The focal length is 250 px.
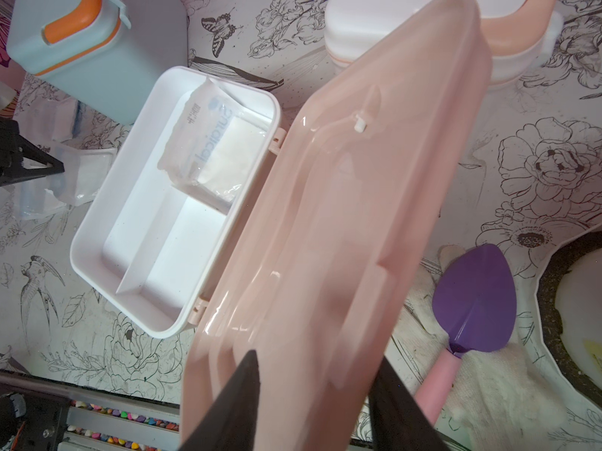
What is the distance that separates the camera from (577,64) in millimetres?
266

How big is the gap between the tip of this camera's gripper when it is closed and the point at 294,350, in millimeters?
39

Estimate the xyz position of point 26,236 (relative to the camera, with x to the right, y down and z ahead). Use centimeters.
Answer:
(-51.1, 1.9, 49.9)

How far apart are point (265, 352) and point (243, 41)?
1.496 ft

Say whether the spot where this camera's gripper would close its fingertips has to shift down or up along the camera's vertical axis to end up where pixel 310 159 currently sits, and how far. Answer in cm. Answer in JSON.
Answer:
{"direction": "up", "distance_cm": 9.6}

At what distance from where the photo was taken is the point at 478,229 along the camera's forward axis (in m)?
0.27

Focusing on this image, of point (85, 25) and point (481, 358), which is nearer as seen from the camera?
point (481, 358)

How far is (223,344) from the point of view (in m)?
0.20

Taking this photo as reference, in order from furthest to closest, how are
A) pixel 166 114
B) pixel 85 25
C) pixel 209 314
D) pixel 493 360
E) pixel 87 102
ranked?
1. pixel 87 102
2. pixel 85 25
3. pixel 166 114
4. pixel 493 360
5. pixel 209 314

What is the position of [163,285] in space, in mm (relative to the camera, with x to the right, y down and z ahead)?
(-137, 56, 262)

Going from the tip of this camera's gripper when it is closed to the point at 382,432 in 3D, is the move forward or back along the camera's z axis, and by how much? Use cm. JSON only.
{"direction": "back", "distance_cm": 2.3}

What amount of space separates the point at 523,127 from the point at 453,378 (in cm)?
26.3

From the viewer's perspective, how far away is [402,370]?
0.876 feet

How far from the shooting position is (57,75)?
1.173 ft

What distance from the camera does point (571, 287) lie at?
0.22 m

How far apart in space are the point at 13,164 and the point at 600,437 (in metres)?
0.70

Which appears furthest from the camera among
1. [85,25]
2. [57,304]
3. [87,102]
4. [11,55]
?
[57,304]

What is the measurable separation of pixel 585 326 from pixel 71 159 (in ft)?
2.49

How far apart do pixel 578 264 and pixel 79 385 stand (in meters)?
0.64

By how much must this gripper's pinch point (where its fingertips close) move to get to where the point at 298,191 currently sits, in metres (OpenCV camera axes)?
(-0.007, -0.073, 0.095)

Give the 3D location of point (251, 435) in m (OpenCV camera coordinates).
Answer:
(-0.016, 0.063, 0.083)

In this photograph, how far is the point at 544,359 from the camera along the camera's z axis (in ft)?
0.76

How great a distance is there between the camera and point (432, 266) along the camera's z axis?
0.27 meters

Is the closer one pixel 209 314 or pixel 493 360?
pixel 209 314

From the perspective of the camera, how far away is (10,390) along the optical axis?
0.42 metres

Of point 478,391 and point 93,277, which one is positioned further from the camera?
point 93,277

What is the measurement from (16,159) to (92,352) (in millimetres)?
273
